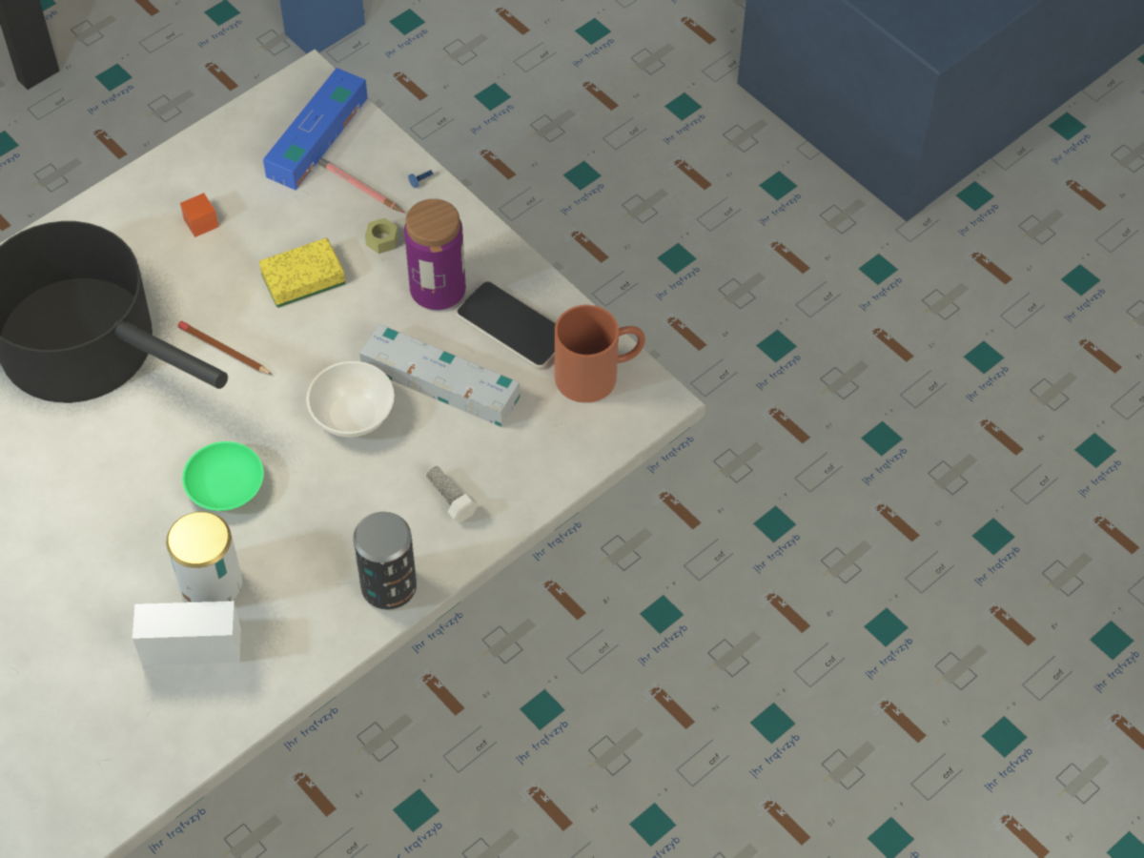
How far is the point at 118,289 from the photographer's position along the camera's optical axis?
2739 mm

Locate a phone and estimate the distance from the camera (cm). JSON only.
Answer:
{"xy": [510, 324], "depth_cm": 270.9}

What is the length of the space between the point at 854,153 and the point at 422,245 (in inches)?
50.14

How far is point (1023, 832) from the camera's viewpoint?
307.0cm

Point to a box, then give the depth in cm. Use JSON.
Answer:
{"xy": [316, 129], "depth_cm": 284.2}

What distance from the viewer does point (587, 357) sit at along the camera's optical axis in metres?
2.572

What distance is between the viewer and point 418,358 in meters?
2.647

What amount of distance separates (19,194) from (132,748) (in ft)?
5.170

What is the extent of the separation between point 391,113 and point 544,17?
360 millimetres

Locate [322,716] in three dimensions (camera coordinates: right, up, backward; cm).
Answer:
(-36.9, -42.6, -316.0)

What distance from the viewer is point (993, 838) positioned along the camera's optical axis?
120.65 inches

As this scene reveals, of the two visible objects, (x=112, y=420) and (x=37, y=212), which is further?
(x=37, y=212)

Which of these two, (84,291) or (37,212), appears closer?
(84,291)

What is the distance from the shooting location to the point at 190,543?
2414 millimetres

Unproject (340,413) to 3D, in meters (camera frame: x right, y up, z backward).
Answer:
(-0.286, 0.019, -2.638)

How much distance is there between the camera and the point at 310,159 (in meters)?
2.835

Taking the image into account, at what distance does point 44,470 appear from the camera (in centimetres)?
259.4

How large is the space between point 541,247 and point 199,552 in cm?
136.1

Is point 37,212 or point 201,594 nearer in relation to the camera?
point 201,594
